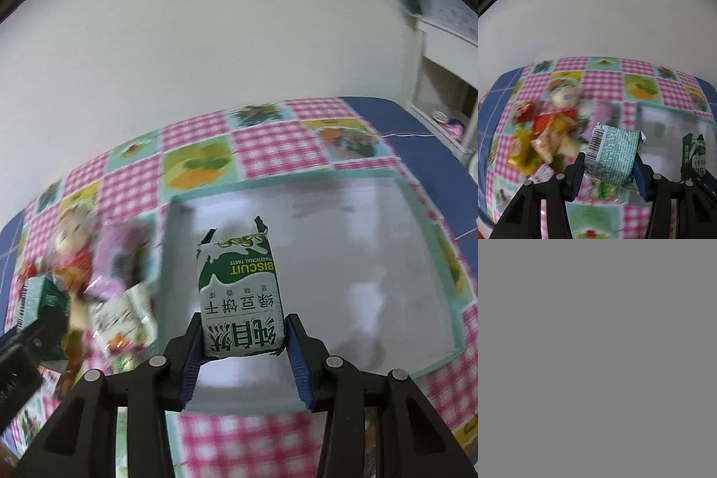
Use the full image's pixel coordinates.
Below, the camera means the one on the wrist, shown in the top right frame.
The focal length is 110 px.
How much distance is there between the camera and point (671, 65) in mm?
365

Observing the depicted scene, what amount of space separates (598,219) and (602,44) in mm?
512

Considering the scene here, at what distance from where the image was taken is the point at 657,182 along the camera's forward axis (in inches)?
2.41

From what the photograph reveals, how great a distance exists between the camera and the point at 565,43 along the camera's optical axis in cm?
35.1

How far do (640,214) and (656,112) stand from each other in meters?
0.253

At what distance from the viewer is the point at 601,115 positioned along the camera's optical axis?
0.768 feet

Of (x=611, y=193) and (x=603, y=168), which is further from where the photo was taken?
(x=611, y=193)

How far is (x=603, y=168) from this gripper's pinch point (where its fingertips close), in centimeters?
2.6

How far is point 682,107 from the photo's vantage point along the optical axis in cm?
28.2

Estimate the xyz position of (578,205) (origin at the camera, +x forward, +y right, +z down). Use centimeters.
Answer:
(17.5, -4.1, 17.0)

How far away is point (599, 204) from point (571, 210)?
0.061 metres

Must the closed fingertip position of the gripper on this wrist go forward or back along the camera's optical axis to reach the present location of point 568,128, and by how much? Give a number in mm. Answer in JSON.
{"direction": "forward", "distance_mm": 106}

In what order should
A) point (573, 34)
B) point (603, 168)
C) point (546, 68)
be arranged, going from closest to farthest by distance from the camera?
1. point (603, 168)
2. point (573, 34)
3. point (546, 68)

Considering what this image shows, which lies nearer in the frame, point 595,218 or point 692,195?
point 692,195

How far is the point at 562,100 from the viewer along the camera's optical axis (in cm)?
25.2

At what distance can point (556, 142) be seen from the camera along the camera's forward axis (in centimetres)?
21.3

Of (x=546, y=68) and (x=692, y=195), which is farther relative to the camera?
(x=546, y=68)

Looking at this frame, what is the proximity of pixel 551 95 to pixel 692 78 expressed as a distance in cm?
58.8

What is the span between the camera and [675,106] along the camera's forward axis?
285 mm

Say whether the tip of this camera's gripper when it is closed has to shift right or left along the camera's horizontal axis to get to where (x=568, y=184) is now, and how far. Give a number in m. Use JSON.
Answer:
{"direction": "left", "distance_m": 0.032}

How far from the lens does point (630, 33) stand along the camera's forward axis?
30.0 centimetres

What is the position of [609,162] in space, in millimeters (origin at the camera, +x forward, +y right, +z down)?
(104, 11, 41)

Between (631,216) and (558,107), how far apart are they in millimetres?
307

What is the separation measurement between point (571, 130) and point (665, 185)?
22.0 centimetres

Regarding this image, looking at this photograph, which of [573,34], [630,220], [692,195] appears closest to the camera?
[692,195]

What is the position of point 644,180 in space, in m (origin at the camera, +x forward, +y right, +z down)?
(0.068, 0.033, 0.044)

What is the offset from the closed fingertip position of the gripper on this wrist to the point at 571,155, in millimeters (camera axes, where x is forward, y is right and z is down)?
(89, -64, 30)
